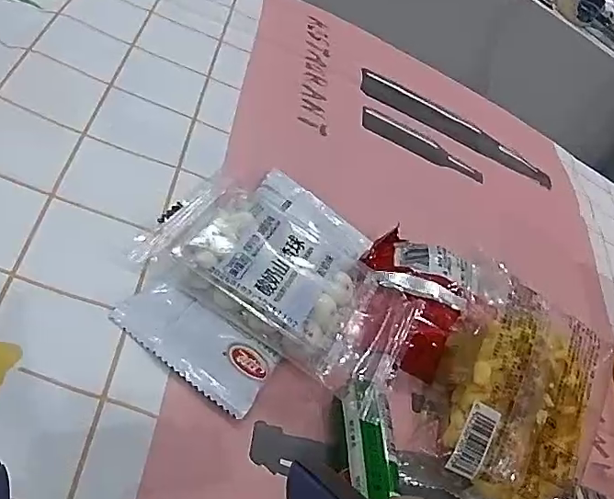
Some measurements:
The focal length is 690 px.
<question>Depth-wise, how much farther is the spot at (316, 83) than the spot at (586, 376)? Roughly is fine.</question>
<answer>The additional distance from the camera to the spot at (316, 83), beyond the spot at (586, 376), is 14 cm.</answer>
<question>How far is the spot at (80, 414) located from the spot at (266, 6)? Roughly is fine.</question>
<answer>The real-world distance between the spot at (80, 414) and the spot at (266, 6) is approximately 37 cm.</answer>
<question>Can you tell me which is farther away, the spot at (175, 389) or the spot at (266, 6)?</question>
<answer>Between the spot at (175, 389) and the spot at (266, 6), the one lying at greater depth is the spot at (266, 6).</answer>
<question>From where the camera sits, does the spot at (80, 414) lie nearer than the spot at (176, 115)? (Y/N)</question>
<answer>Y</answer>
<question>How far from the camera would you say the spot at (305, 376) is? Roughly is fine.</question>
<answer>The distance between the camera and the spot at (305, 376) comes out to 28 cm.</answer>
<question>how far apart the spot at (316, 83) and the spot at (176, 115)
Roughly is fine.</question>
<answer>The straight-line distance between the spot at (316, 83) and the spot at (176, 115) is 13 cm.</answer>
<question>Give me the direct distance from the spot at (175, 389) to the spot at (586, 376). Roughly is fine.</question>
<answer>Between the spot at (175, 389) and the spot at (586, 376), the distance is 20 cm.</answer>
